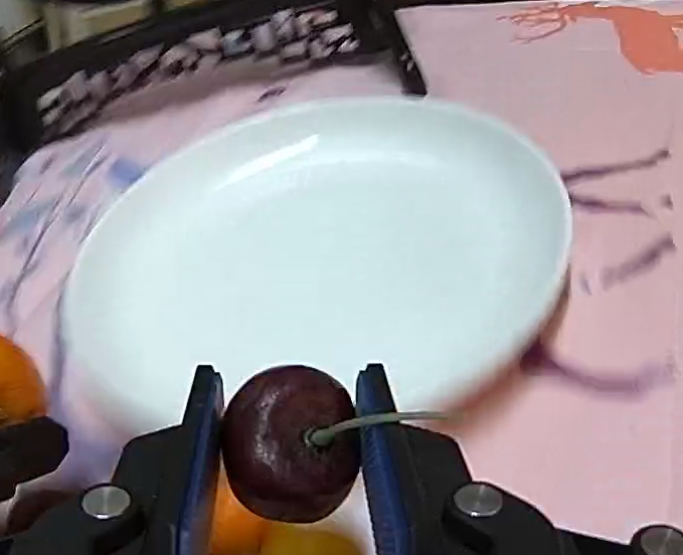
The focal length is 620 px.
Input: Find the depth of pixel (298, 450).
Output: 10.1 cm
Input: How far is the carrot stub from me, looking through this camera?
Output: I don't see the carrot stub anywhere in the frame.
Input: Locate the cherry with one point.
Output: (291, 442)
